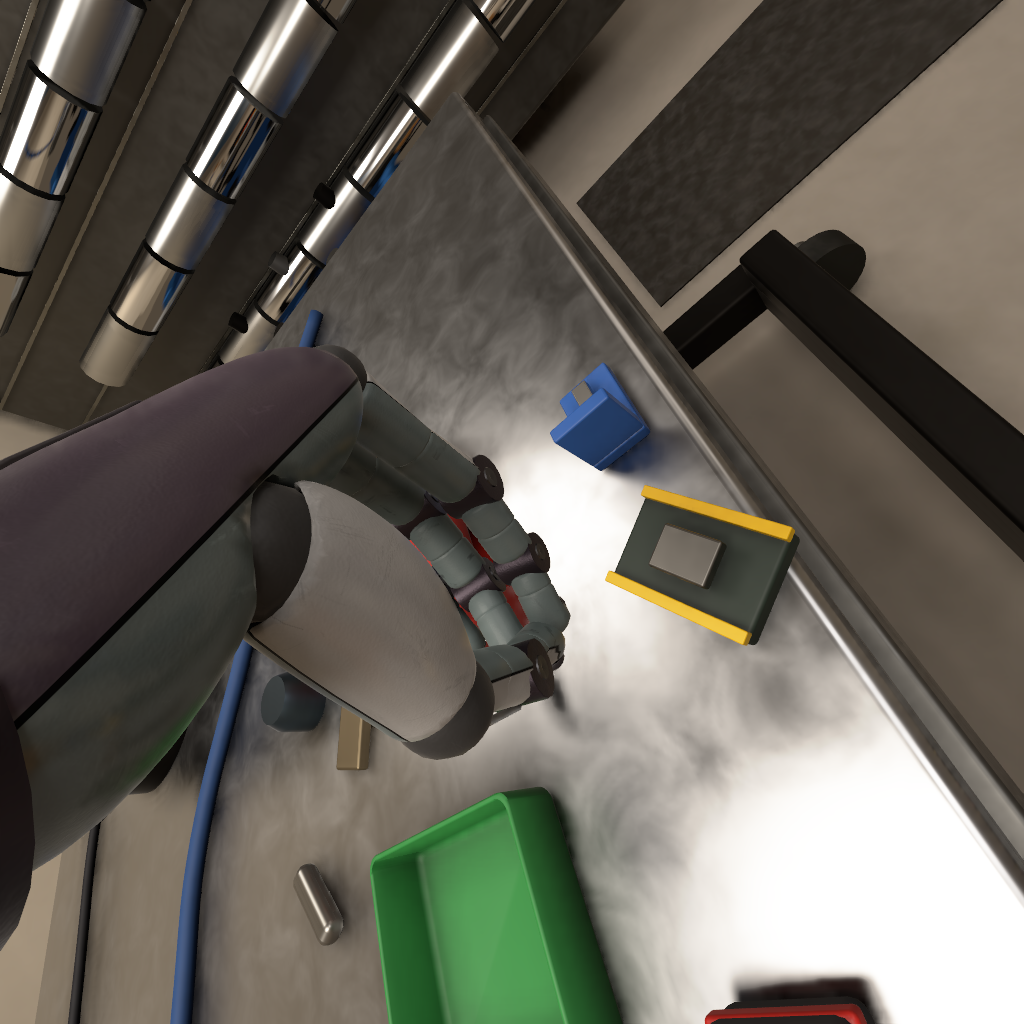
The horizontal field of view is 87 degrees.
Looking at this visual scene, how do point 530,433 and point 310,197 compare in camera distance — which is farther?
point 310,197

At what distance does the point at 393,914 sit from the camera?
39.5cm

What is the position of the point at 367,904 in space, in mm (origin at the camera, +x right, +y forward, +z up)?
(-125, 464, -339)

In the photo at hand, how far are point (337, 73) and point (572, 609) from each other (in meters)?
1.920

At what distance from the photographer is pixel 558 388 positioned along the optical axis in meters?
0.486

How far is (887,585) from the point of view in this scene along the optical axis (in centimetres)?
99.2

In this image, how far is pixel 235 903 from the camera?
592mm

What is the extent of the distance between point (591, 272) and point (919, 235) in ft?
3.363

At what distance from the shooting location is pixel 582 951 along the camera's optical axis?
1.033 feet

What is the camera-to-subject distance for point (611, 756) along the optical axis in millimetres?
358

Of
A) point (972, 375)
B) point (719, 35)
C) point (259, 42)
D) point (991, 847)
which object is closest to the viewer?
point (991, 847)

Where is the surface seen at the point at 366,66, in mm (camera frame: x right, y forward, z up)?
(-438, 1616, 1340)

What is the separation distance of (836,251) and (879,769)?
113.3 centimetres

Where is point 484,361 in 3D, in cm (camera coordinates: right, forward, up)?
(-2.9, 56.9, 15.9)

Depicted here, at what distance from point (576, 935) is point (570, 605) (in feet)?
0.664

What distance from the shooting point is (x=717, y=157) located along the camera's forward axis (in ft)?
4.992

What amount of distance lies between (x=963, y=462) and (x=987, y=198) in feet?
2.377

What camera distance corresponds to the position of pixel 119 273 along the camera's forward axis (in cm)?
184.8

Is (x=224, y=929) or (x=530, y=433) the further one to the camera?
(x=224, y=929)

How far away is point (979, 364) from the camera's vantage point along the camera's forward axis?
99.4 cm

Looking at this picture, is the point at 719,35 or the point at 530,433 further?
the point at 719,35

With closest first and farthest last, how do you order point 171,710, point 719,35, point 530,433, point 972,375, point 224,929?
point 171,710 → point 530,433 → point 224,929 → point 972,375 → point 719,35

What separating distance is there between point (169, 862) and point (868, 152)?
190.2cm
